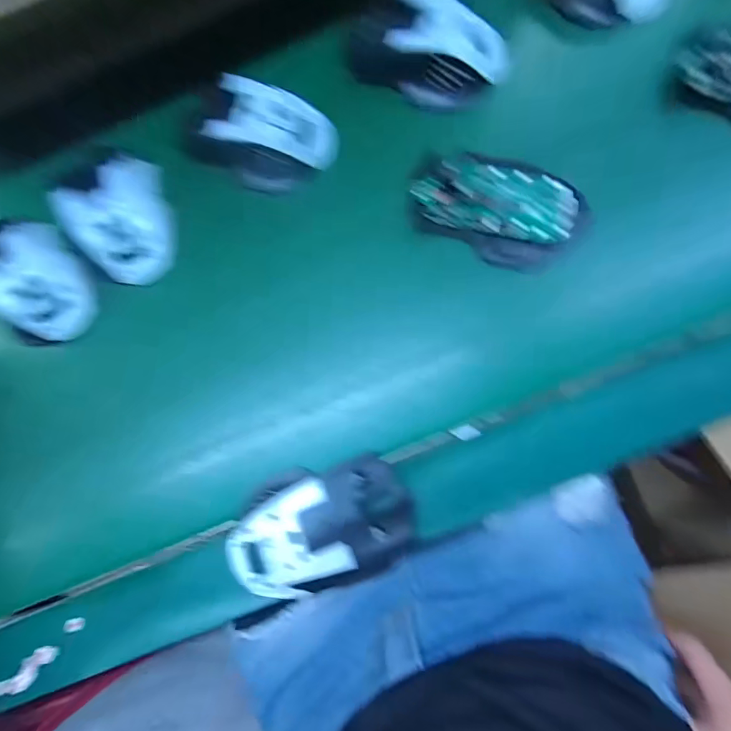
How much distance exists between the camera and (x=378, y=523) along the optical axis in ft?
0.837

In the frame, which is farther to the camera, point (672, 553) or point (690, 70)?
point (672, 553)

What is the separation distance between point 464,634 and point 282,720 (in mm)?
194

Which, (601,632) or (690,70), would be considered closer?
(690,70)

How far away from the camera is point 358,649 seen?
0.362m

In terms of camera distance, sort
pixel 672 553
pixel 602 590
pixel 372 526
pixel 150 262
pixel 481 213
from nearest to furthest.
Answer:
pixel 372 526
pixel 481 213
pixel 150 262
pixel 602 590
pixel 672 553

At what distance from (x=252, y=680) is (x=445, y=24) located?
22.61 inches

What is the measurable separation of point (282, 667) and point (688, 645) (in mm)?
352

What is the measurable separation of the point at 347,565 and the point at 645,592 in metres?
0.309

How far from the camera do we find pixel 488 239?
0.292 meters

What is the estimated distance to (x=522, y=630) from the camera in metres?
0.335

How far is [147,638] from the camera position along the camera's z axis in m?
0.276

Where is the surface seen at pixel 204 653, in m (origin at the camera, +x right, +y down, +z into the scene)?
(-0.215, 0.385, 0.571)

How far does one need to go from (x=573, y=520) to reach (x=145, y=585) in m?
0.330

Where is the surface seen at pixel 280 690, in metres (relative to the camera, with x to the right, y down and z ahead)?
(-0.078, 0.298, 0.393)

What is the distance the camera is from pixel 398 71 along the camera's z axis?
0.308 meters

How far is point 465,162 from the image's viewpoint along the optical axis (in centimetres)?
29.5

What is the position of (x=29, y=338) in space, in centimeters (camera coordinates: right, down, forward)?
(-26.5, -2.1, 33.7)

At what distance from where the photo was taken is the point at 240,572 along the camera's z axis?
265 millimetres

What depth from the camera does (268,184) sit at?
0.335m

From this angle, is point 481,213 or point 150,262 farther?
point 150,262

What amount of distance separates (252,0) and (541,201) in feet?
1.148

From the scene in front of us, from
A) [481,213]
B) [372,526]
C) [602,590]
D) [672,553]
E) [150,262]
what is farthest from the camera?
[672,553]
